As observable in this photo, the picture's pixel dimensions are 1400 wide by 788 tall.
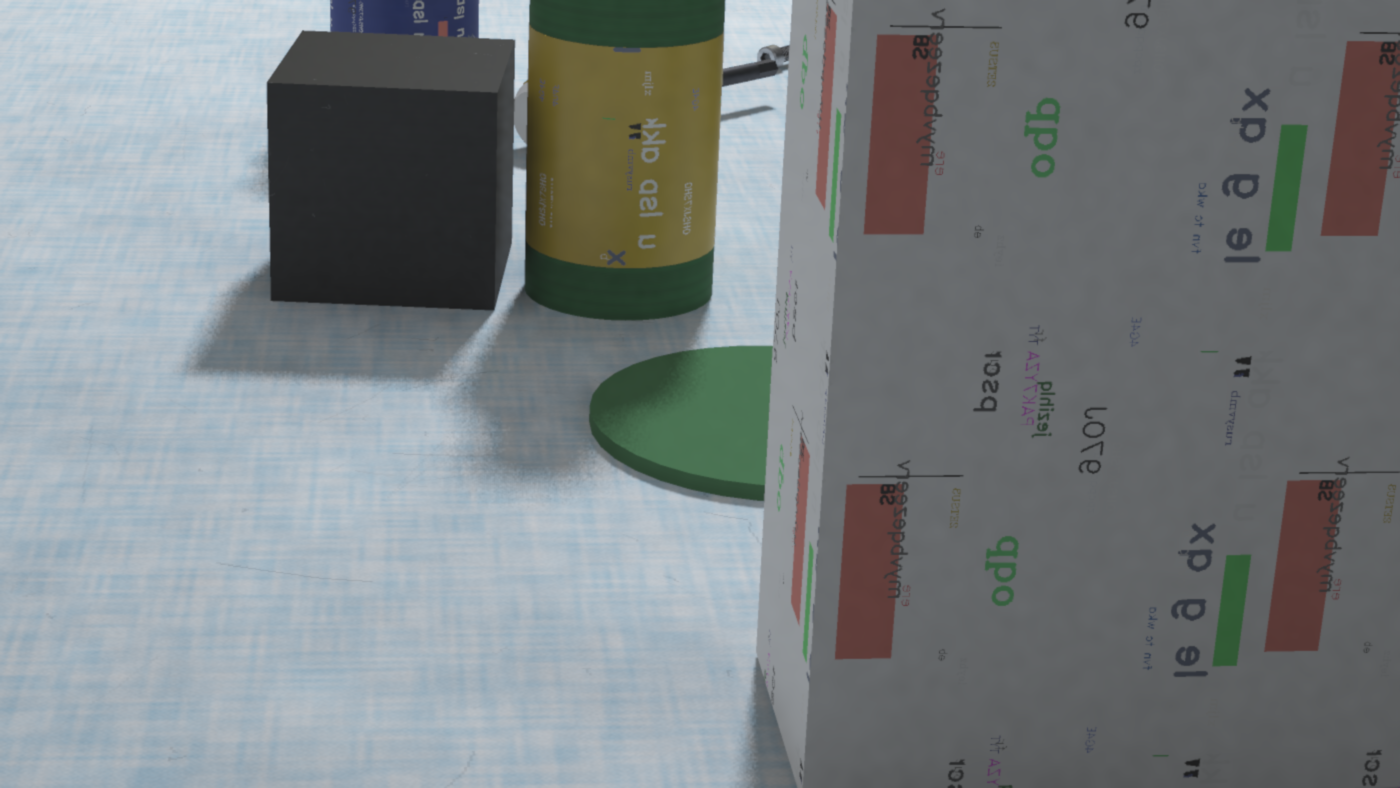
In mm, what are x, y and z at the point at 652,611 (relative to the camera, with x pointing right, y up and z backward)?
(-10, -45, -523)

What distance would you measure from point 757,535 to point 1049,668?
0.406 feet

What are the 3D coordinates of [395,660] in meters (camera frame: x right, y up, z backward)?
(-0.060, -0.052, -0.498)

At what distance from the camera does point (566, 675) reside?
19.48 inches

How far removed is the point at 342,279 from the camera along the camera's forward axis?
27.12 inches

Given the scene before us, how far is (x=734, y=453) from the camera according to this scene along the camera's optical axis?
0.593 metres

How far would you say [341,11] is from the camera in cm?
84.0

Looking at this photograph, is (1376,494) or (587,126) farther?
(587,126)

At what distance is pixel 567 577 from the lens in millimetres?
536

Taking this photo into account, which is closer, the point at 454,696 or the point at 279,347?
the point at 454,696

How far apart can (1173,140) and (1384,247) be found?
0.043 m

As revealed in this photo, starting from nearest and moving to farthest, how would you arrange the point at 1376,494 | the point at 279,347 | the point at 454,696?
1. the point at 1376,494
2. the point at 454,696
3. the point at 279,347

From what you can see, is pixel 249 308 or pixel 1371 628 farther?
pixel 249 308

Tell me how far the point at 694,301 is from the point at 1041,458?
0.274 meters

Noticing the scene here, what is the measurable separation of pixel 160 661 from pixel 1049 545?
17.5cm

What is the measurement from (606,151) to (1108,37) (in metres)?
0.279

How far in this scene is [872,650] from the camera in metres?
0.443

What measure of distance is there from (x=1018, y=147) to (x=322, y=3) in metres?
0.663

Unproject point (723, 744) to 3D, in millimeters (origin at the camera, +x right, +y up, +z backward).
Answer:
(4, -65, -472)

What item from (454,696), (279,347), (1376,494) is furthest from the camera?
(279,347)

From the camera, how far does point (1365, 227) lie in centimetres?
42.5

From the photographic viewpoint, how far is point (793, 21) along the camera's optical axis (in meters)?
0.457

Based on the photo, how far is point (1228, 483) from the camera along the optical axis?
439mm
